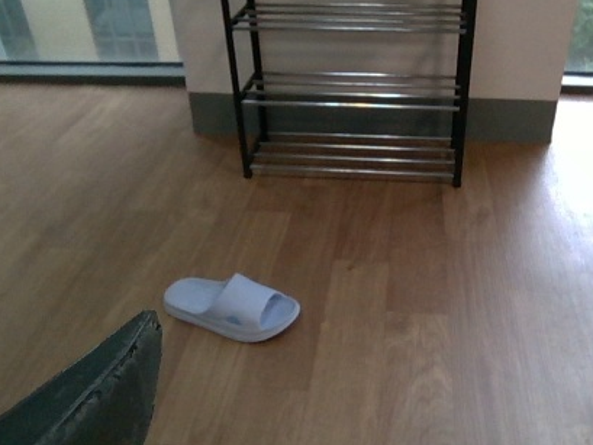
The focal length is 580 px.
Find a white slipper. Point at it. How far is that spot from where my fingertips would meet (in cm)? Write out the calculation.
Where the fingertips would meet: pixel (399, 332), depth ~ 10.0 cm
White slipper: pixel (239, 308), depth ~ 84.0 cm
Ahead = object depth - fingertip depth = 84.0 - 10.0 = 74.0 cm
Right of the fingertips ~ -17.4 cm
Down from the fingertips ~ 13.1 cm
Straight-line distance = sqrt(ahead**2 + right**2 + down**2) = sqrt(74.0**2 + (-17.4)**2 + 13.1**2) = 77.1 cm
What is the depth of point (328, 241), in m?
1.046
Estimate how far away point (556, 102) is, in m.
1.342
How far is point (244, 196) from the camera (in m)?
1.178
